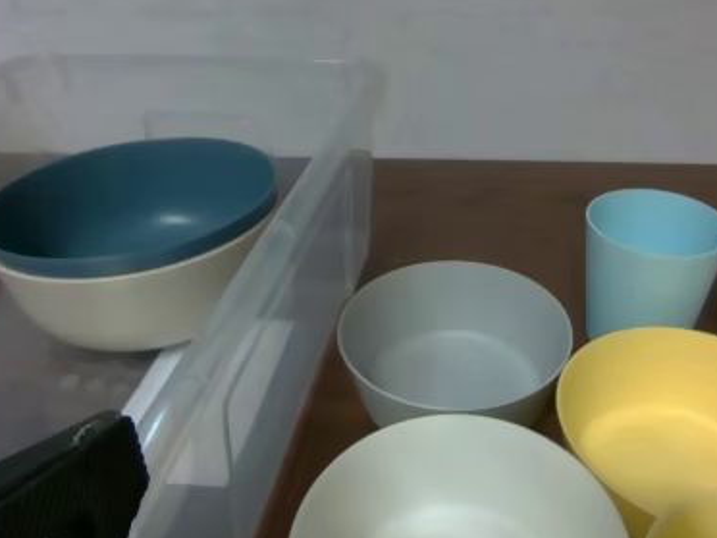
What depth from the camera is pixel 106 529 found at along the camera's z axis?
9.3cm

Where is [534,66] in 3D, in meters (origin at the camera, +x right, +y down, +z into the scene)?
(0.161, -0.184, 0.547)

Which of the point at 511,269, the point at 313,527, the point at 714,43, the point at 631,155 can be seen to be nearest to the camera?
the point at 313,527

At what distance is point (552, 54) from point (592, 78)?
44 mm

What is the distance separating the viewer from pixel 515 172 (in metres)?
0.576

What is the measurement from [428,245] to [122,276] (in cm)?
22.8

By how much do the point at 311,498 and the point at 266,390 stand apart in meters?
0.048

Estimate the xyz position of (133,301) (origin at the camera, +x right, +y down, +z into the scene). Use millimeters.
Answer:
(-114, 16, 338)

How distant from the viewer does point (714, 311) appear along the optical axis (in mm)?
368

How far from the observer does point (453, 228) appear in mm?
496

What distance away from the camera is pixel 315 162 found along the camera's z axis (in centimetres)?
27.6

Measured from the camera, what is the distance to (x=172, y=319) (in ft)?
1.160

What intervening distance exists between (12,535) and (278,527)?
0.741 feet

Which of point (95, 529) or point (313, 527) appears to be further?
point (313, 527)

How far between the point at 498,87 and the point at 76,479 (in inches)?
21.40

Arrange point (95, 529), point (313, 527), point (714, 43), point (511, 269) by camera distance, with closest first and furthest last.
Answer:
point (95, 529), point (313, 527), point (511, 269), point (714, 43)

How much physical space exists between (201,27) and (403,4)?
0.185 metres

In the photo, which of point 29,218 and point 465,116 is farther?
point 465,116

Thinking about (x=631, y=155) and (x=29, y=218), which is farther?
(x=631, y=155)

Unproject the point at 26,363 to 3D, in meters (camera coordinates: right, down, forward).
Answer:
(-0.195, 0.055, 0.397)

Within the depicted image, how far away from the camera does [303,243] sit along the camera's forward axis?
0.256 metres

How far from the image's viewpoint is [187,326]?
36.0 cm

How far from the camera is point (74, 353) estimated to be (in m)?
0.399
